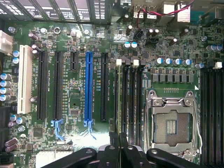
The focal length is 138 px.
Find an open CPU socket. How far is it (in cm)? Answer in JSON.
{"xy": [171, 122], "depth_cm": 19.5}
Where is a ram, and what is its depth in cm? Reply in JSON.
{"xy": [117, 101], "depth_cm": 19.0}
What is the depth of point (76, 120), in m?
0.189
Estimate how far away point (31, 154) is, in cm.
18.4
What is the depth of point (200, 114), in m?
0.200
